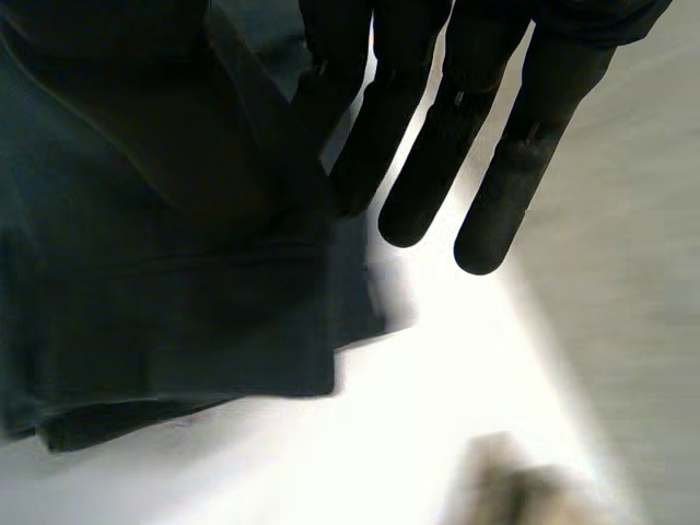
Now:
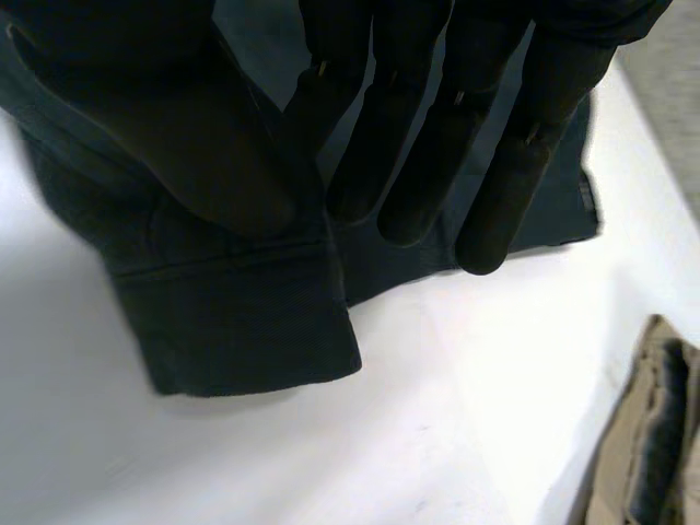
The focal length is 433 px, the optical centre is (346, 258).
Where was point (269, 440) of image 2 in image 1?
out of view
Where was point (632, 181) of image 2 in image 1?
[463, 295]
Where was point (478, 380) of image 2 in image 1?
out of view
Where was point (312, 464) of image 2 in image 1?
out of view
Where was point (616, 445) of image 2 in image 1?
out of view
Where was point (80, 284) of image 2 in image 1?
out of view
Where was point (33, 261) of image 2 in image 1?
out of view
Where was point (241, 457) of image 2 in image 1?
out of view
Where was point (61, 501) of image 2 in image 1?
out of view
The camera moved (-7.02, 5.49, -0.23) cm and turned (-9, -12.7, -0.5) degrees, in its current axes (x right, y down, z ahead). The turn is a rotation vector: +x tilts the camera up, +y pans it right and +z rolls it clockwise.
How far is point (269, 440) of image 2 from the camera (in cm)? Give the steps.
Same point in image 1: out of view, so can't triangulate
Depth: about 16.7 cm
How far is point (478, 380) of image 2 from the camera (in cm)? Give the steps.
Same point in image 1: out of view, so can't triangulate
Depth: about 24.1 cm
